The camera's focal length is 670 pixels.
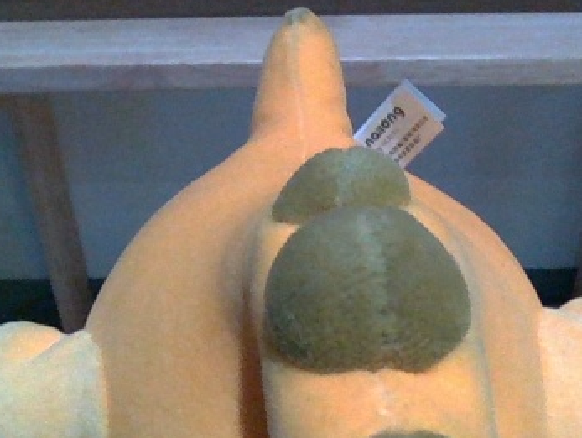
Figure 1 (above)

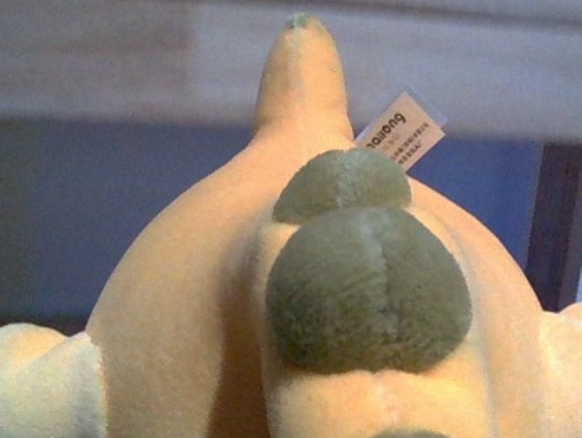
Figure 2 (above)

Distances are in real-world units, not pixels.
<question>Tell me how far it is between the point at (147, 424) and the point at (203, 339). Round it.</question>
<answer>Estimated: 2 centimeters.</answer>
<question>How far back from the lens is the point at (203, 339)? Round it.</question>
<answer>The camera is 12 centimeters from the point at (203, 339).</answer>
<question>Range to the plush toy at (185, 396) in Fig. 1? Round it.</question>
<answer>Roughly 12 centimeters from the viewpoint.</answer>
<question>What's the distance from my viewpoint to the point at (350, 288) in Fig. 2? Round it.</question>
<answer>Estimated at 7 centimeters.</answer>
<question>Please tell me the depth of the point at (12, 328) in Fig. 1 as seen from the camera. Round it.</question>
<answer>I'd say 16 centimeters.</answer>
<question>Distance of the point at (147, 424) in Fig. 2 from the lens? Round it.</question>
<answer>Around 13 centimeters.</answer>
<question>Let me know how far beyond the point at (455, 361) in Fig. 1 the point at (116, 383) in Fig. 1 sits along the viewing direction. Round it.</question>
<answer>6 centimeters behind.</answer>
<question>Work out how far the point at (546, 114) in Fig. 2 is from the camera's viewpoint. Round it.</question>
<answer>I'd say 31 centimeters.</answer>
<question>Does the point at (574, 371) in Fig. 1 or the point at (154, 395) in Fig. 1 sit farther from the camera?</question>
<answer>The point at (574, 371) in Fig. 1 is further.</answer>
